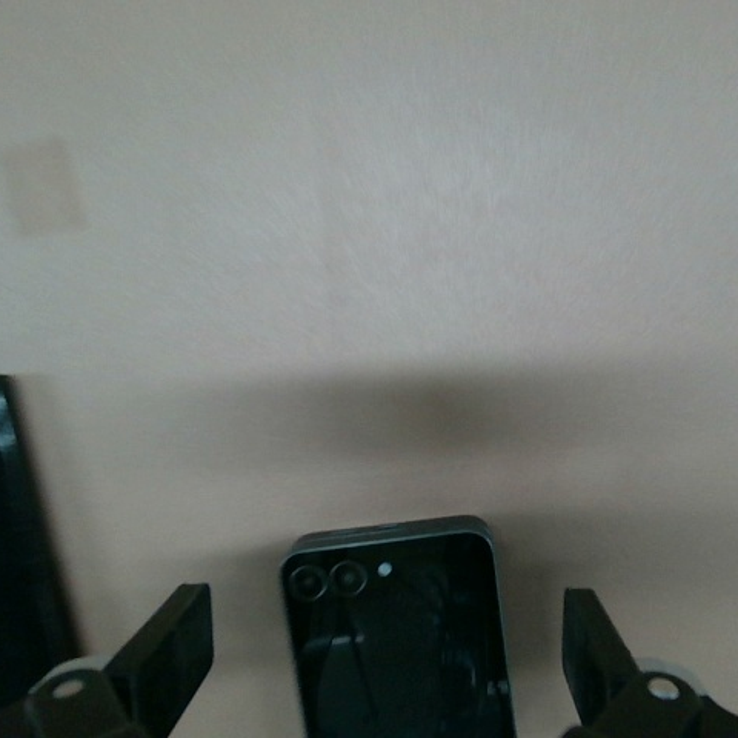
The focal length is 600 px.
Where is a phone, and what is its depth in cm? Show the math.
Pixel: (392, 606)
Endpoints: (292, 649), (501, 624)
Size in the image = √((501 − 292)² + (649 − 624)²) = 210 px
Physical size ≈ 6.8 cm
Distance = focal length × physical size ÷ size in the image = 600 × 6.8 ÷ 210 = 19.4 cm
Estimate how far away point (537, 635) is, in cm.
21.3
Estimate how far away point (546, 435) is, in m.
0.205
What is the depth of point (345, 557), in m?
0.189
